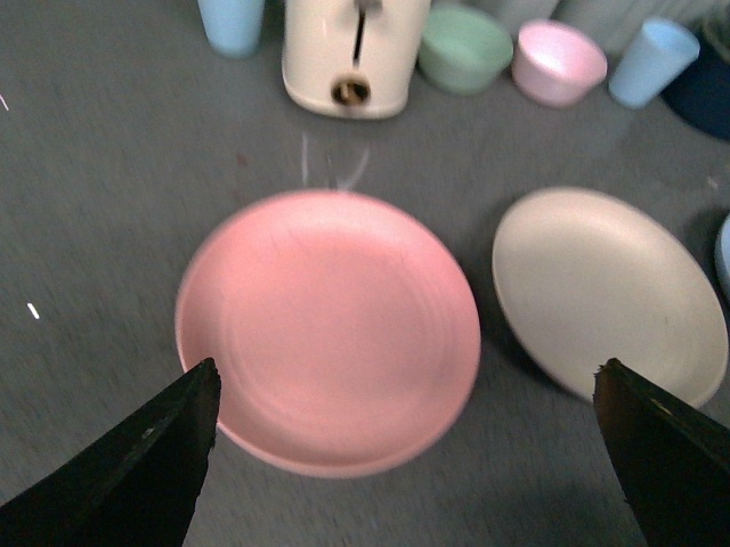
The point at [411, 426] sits 32cm from the camera.
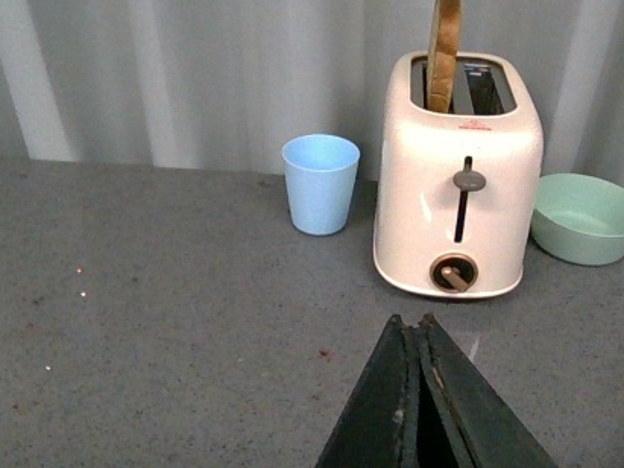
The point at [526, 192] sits 47cm from the camera.
